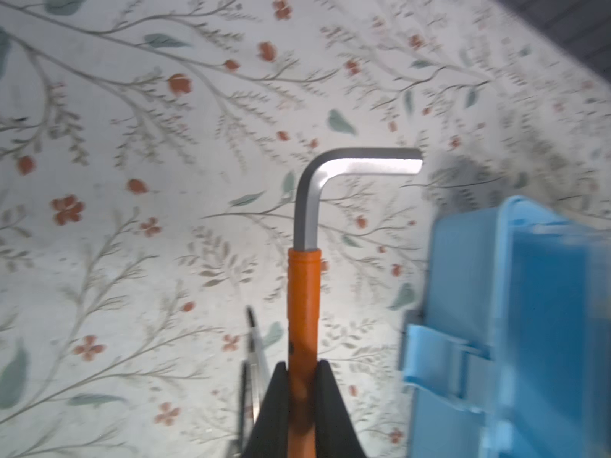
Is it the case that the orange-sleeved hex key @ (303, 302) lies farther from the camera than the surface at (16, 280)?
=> No.
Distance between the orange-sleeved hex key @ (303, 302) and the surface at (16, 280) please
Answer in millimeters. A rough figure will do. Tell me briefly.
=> Straight line: 174 mm.
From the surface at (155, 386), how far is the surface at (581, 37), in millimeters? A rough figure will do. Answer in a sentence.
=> They're about 693 mm apart.
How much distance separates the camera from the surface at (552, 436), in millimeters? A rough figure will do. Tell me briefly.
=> Approximately 253 mm.
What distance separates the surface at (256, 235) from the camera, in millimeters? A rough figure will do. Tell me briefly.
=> About 196 mm from the camera.
